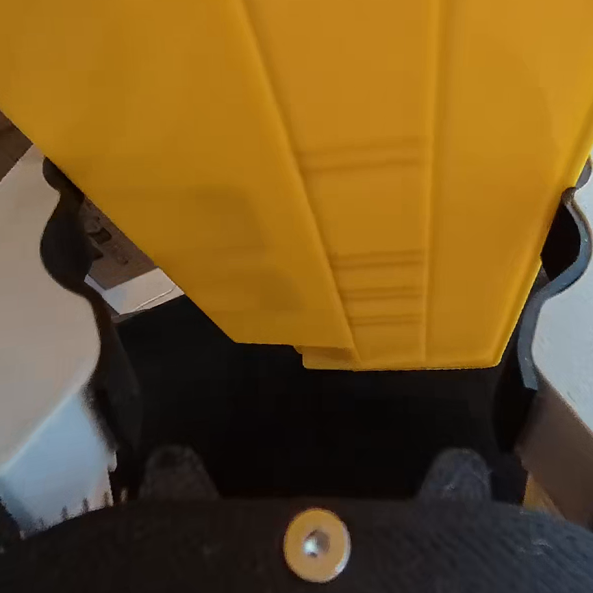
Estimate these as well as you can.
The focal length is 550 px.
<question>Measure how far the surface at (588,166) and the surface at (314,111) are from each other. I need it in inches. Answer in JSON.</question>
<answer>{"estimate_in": 2.4}</answer>
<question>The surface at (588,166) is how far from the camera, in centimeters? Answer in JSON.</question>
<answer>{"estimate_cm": 10.4}</answer>
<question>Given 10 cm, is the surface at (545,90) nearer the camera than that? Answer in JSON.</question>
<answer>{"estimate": true}</answer>
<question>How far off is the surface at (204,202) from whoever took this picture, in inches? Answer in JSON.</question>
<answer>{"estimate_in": 4.3}</answer>
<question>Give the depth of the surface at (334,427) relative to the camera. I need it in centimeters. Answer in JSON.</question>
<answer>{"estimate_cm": 20.8}</answer>
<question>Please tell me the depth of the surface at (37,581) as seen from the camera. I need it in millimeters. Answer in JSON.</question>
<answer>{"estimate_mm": 56}</answer>
